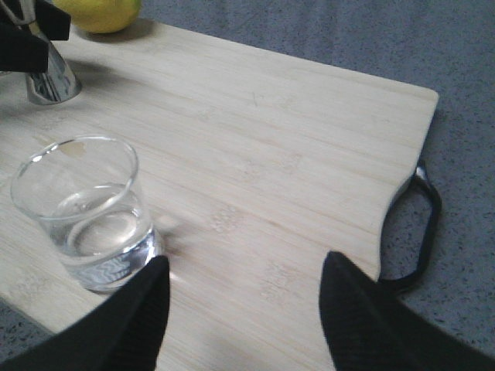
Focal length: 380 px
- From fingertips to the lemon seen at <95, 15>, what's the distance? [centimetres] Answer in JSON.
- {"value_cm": 31.4}
